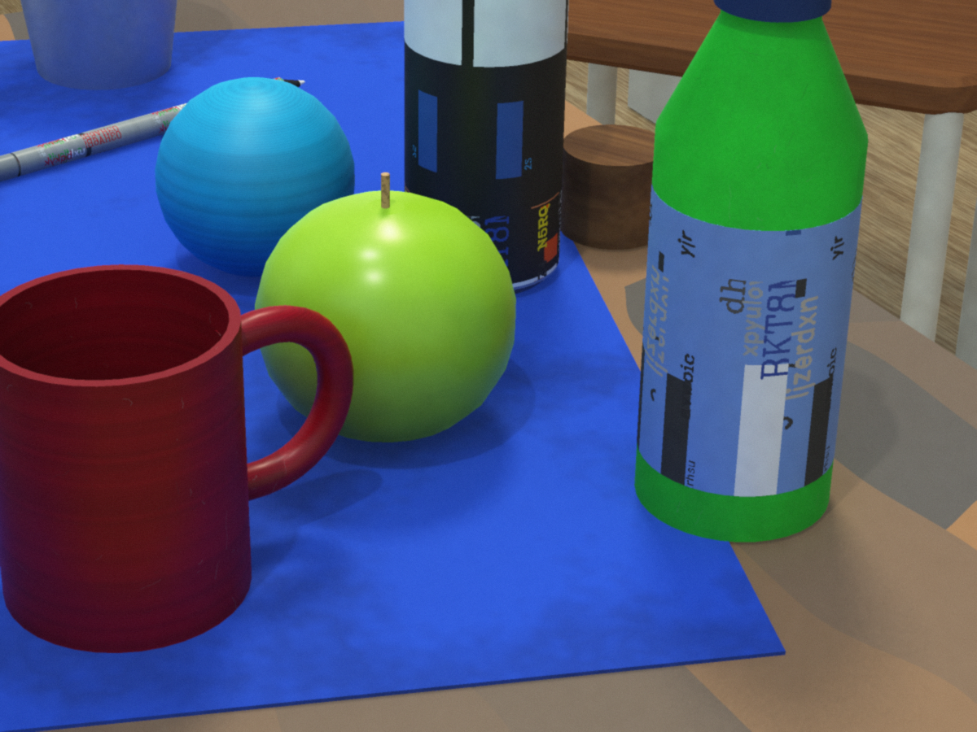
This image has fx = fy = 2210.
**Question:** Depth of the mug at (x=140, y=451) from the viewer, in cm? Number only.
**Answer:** 53.4

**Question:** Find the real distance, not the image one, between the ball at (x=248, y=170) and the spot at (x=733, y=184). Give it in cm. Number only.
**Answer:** 20.3

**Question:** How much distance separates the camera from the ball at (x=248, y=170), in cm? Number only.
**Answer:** 70.6

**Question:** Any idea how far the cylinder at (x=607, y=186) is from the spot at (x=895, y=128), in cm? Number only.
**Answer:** 199.9

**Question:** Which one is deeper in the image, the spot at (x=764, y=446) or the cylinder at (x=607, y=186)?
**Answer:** cylinder at (x=607, y=186)

